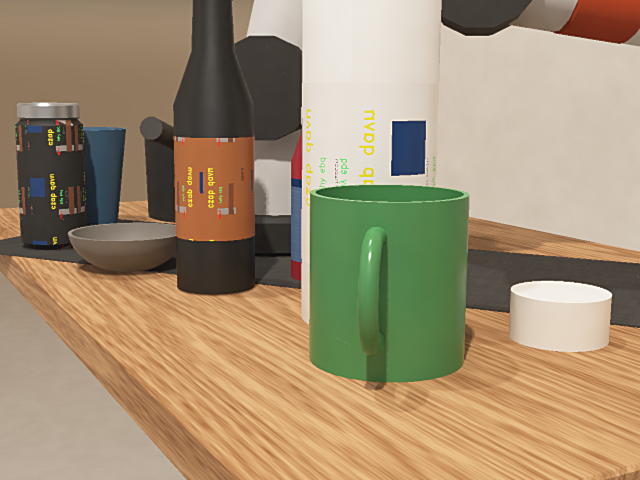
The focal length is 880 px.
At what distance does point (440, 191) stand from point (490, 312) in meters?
0.132

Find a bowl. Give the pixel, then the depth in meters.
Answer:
(125, 250), 0.703 meters

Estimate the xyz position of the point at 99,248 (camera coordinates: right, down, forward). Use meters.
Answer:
(-0.176, 0.007, 0.703)

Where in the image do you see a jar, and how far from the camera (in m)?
(50, 173), 0.811 m

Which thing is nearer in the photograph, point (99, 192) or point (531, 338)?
point (531, 338)

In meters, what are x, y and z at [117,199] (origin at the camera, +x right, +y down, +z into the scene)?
(-0.211, -0.042, 0.919)

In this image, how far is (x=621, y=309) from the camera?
0.615m

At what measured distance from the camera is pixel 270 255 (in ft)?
2.625

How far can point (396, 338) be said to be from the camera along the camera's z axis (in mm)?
457

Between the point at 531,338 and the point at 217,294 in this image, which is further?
the point at 217,294

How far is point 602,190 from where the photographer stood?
110.4 cm

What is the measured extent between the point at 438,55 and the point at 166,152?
1.676 feet

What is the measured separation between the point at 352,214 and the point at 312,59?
0.136 meters

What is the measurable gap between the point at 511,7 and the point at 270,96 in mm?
233

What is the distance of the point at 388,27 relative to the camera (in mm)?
521

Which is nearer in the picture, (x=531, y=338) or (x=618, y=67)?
(x=531, y=338)

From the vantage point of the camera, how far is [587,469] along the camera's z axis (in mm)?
356

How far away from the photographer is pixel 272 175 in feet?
2.661

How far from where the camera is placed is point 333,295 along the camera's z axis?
1.530 ft
